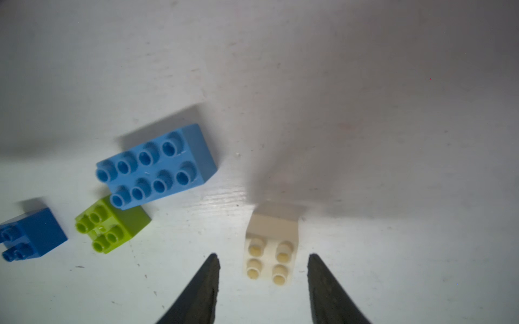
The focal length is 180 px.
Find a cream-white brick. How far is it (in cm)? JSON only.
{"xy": [271, 230], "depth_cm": 11.4}
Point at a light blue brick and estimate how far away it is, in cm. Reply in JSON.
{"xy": [156, 165], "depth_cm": 10.4}
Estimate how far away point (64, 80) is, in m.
0.116
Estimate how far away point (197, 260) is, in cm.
14.8
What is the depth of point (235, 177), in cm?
12.2
